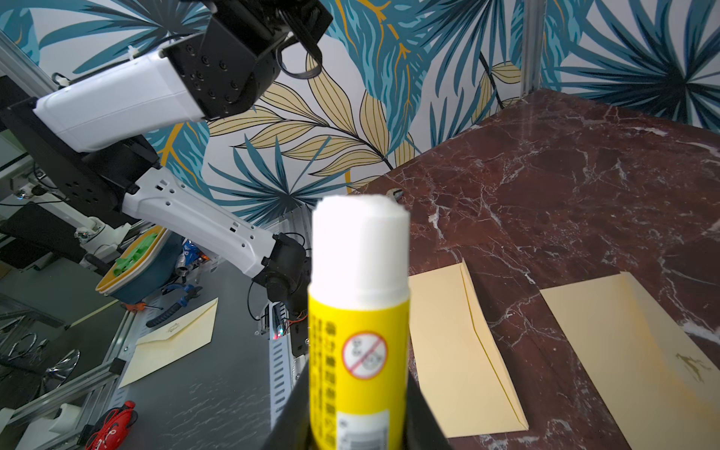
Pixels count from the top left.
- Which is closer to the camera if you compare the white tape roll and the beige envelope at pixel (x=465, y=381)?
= beige envelope
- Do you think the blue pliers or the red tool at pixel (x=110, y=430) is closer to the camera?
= red tool
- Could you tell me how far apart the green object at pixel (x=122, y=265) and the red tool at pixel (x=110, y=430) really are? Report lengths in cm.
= 42
